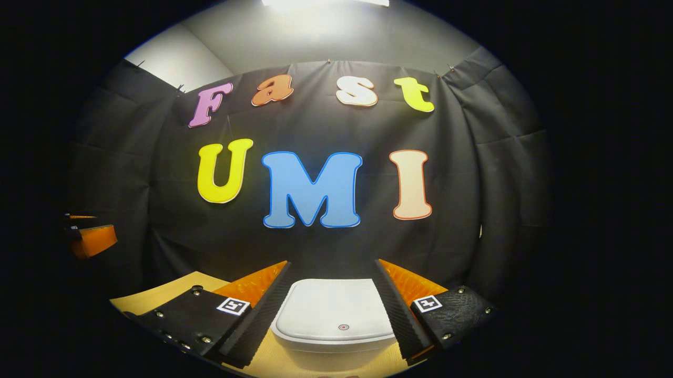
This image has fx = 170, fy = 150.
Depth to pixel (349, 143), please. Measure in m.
0.596 m
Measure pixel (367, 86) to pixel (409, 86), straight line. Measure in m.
0.251 m
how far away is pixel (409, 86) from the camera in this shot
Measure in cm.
65.9 cm
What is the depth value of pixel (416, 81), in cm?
66.7 cm
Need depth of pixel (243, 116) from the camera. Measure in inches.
22.2 in
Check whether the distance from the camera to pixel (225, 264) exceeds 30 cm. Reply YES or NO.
YES
